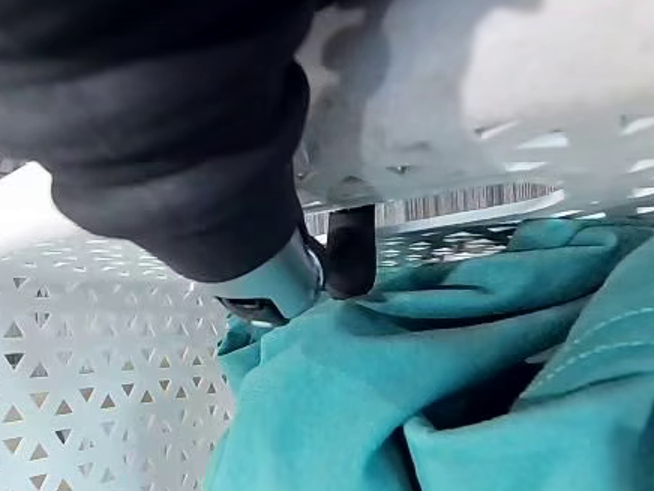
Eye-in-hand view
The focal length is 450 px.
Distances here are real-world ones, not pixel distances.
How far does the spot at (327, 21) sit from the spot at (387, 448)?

Estimated: 8.4cm.

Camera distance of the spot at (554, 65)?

6.4cm or so.

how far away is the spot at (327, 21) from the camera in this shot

Roughly 7.0cm.

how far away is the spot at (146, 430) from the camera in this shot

19.8cm or so.

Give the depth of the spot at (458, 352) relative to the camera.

The camera is 10.3cm from the spot at (458, 352).

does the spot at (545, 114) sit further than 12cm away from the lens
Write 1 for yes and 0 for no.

0

